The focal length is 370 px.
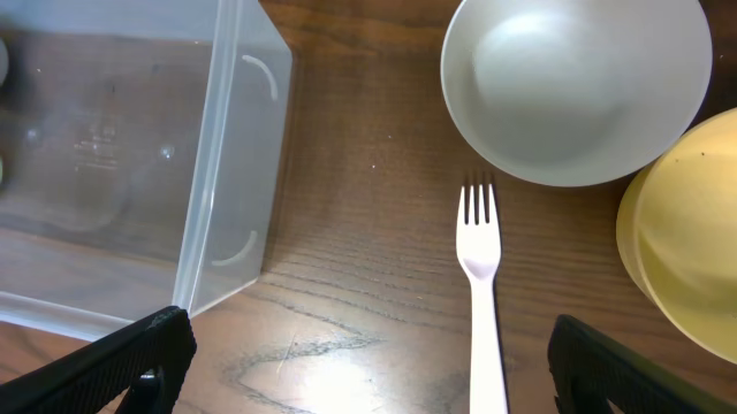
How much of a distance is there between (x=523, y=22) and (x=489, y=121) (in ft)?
0.201

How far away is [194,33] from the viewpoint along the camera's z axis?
0.262m

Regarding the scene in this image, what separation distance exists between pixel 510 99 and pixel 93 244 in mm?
305

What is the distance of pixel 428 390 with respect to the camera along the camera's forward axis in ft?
0.753

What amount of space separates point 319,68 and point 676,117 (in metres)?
0.197

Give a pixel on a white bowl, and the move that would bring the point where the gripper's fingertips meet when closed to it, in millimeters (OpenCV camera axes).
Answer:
(577,81), offset (125, -108, 123)

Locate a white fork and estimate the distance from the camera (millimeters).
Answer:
[480,288], 223 millimeters

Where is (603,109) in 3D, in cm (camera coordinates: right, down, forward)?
(13.8, -5.5, 21.4)

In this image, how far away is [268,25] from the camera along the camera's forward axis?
0.210 meters

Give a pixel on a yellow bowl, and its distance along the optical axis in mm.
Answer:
[686, 243], 206 mm

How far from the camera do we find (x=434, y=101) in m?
0.234

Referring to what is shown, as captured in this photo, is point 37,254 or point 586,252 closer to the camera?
point 586,252

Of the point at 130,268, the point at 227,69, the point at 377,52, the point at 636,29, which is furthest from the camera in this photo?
the point at 130,268

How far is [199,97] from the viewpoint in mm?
259

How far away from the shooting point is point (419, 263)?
23.3cm

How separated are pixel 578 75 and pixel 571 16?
3.4 centimetres

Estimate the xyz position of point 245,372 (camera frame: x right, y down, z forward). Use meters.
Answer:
(-0.080, 0.112, 0.250)

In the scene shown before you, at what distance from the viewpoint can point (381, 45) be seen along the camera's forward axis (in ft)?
0.789

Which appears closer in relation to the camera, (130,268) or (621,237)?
(621,237)

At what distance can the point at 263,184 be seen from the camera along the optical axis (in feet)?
0.798
